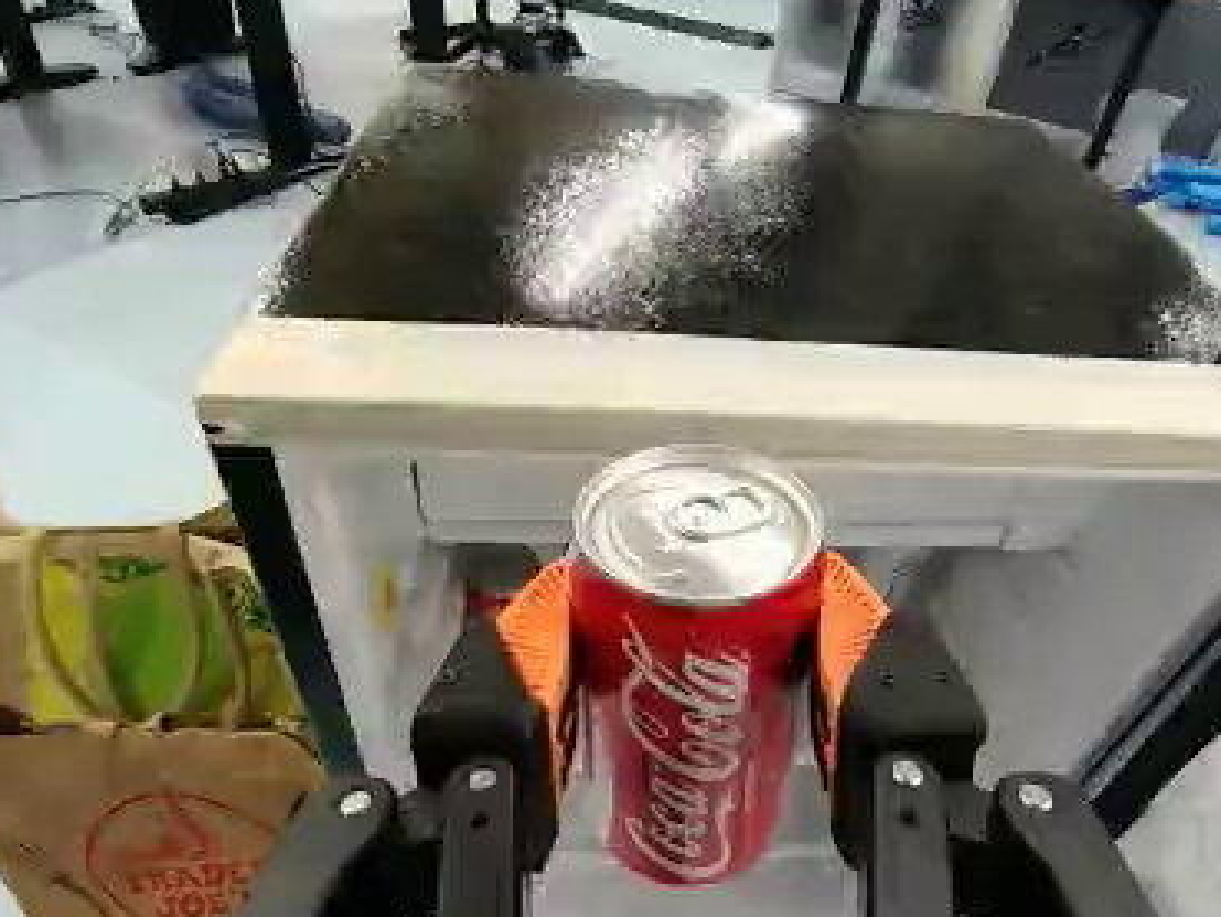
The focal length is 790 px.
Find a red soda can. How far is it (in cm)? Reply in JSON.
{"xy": [696, 537], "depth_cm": 17.0}
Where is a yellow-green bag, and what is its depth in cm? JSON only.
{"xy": [114, 620], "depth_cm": 91.0}
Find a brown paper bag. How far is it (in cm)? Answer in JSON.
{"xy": [130, 835], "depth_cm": 69.5}
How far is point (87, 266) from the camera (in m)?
1.741
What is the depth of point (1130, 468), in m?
0.311
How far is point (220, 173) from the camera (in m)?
1.964
